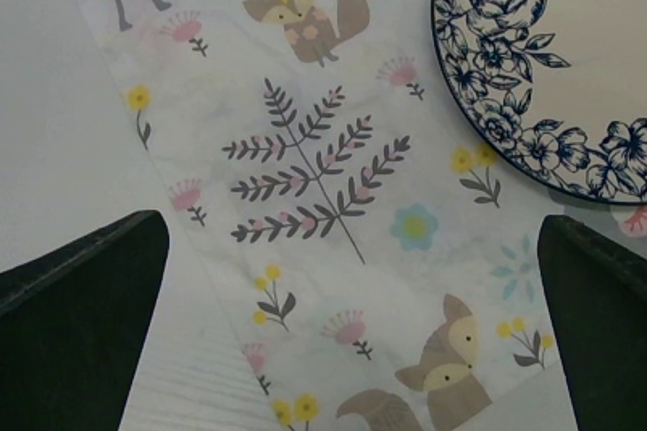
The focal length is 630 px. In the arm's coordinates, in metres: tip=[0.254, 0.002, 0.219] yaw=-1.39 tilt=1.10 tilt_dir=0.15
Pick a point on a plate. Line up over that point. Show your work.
Plate: at (612, 23)
Spot straight below the gripper: (338, 263)
Gap right in the image ≈ 0.161 m
Gap up in the image ≈ 0.143 m
Image right, in the arm's axes = (cos(yaw), sin(yaw)) = (cos(-1.39), sin(-1.39)) = (0.180, -0.984)
Image up, in the arm's axes = (-sin(yaw), cos(yaw)) = (0.984, 0.180)
Move = gap right × image right + gap up × image up = 0.161 × (0.180, -0.984) + 0.143 × (0.984, 0.180) = (0.170, -0.133) m
New position = tip + move = (0.254, 0.002) + (0.170, -0.133) = (0.424, -0.131) m
Distance to move = √(0.170² + (-0.133)²) = 0.216 m
Lined up to begin with (within 0.02 m)? 0.216 ≥ 0.02, so no
